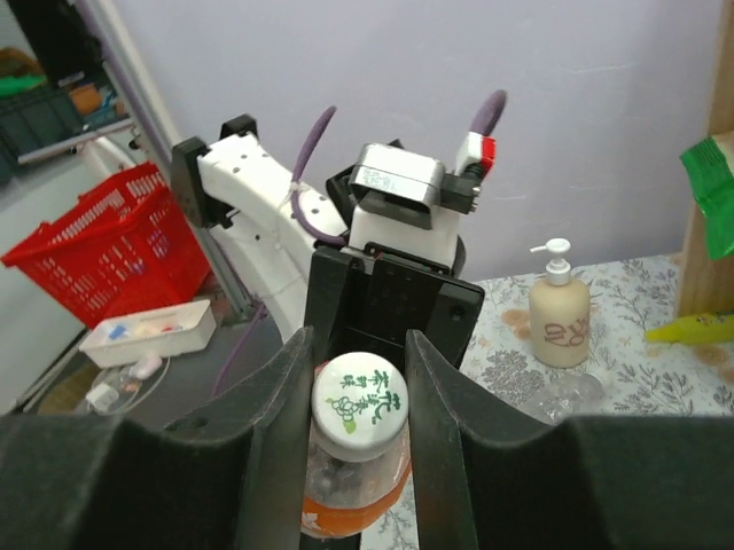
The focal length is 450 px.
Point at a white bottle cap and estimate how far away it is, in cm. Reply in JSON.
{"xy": [360, 392], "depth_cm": 12.4}
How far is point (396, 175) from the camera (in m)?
0.21
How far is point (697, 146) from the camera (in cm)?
51.2
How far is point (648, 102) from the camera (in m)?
0.68
